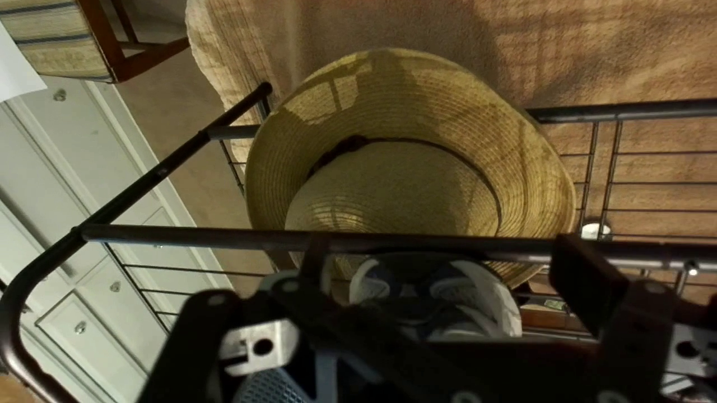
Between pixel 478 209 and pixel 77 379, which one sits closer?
pixel 478 209

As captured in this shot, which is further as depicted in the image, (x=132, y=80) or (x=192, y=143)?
(x=132, y=80)

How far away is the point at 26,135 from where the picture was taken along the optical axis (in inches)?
53.43

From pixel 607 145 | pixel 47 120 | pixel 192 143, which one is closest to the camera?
pixel 192 143

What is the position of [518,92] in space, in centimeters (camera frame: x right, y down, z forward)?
(18.1, -12.7, 47.3)

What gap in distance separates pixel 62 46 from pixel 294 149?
39.82 inches

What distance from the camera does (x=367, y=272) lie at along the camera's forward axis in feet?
0.74

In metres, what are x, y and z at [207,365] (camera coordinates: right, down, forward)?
(-0.032, 0.034, 0.085)

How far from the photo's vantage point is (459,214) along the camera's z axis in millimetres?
324

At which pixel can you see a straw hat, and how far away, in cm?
(391, 184), 32.4 cm

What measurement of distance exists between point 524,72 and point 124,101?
5.637 feet

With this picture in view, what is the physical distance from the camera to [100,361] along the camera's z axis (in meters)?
1.54

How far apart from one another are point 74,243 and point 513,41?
1.494 feet

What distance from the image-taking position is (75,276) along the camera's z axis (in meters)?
1.48

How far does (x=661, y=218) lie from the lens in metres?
0.52

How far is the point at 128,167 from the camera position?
1708 millimetres

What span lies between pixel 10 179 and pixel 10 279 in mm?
314

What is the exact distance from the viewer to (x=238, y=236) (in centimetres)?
28.0
